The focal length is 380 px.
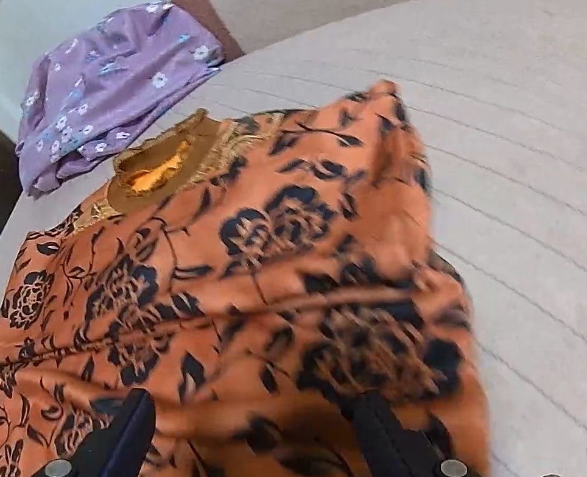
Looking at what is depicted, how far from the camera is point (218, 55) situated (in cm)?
56.7

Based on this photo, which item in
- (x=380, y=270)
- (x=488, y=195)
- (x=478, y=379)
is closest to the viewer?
(x=478, y=379)

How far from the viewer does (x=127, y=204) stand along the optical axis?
1.213ft

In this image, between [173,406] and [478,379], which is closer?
[478,379]

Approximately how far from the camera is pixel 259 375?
0.181m

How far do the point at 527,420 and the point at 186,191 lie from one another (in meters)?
0.273

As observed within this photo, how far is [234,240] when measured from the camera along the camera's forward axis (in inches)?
9.27

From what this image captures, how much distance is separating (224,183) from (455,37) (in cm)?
28.8

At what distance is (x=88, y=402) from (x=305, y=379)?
0.433 ft

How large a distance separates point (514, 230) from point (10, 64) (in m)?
1.364

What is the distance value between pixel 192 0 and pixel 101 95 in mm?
228

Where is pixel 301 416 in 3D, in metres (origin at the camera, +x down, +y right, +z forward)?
(0.081, 0.005, 0.157)

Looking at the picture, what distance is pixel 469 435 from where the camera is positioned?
0.122 metres

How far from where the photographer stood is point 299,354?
180 mm

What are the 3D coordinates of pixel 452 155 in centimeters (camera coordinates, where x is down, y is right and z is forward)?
(-5.9, 10.9, 23.5)

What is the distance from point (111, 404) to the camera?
0.176 m

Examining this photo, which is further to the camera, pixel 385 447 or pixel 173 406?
pixel 173 406

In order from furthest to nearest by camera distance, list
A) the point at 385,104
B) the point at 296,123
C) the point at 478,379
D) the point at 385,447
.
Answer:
the point at 296,123 → the point at 385,104 → the point at 478,379 → the point at 385,447

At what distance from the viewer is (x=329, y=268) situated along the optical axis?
182mm

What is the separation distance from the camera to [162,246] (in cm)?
25.7

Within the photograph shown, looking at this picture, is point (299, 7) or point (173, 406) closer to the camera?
point (173, 406)

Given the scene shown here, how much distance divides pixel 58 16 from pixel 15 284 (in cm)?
87.3

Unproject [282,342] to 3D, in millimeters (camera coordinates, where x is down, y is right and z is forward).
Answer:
(54, -5, 188)
